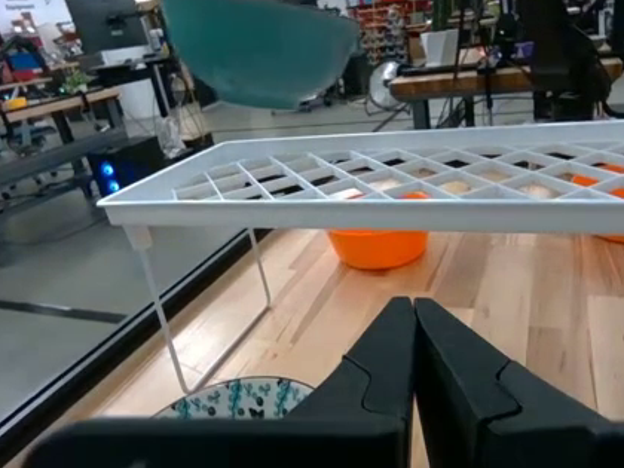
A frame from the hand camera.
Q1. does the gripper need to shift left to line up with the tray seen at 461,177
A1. nope

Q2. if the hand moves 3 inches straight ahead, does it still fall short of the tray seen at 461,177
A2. yep

